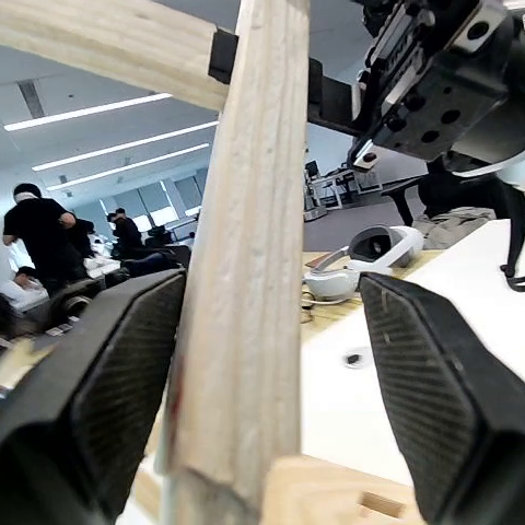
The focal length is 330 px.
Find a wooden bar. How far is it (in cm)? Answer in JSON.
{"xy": [235, 399], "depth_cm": 7.3}
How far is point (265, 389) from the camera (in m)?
0.074
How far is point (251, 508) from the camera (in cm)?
6.7
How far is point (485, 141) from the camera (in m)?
0.160
